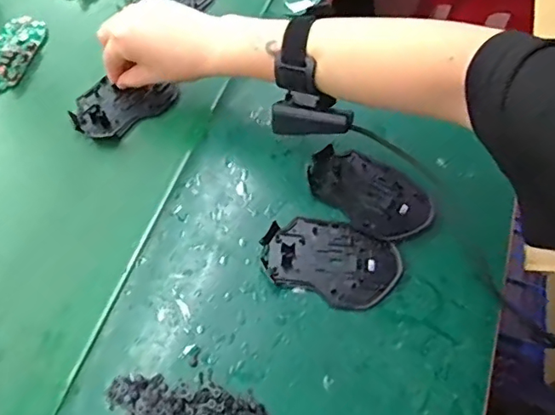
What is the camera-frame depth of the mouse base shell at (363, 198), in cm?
47.5
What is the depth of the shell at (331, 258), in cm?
44.2
